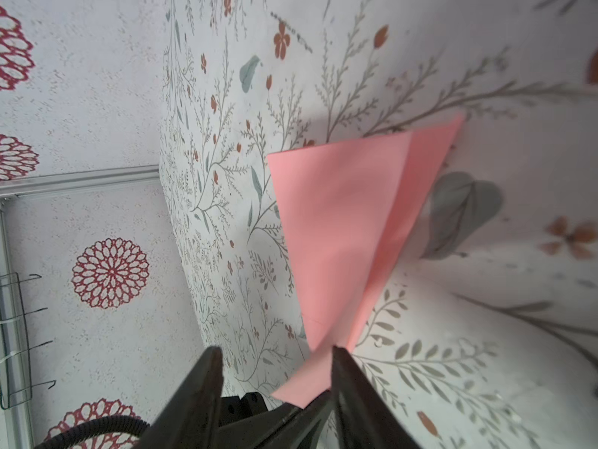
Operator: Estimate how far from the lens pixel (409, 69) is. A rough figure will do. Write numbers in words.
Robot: Nine centimetres
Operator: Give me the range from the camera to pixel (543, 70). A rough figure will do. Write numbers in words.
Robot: Seven centimetres
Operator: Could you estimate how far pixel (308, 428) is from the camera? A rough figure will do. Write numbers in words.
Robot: Sixteen centimetres
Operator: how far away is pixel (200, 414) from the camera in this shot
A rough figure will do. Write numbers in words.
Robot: Seven centimetres
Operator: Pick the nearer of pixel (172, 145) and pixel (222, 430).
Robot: Pixel (222, 430)
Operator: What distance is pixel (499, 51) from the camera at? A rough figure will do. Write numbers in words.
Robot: Seven centimetres
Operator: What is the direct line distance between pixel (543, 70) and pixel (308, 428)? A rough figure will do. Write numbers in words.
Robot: Eighteen centimetres
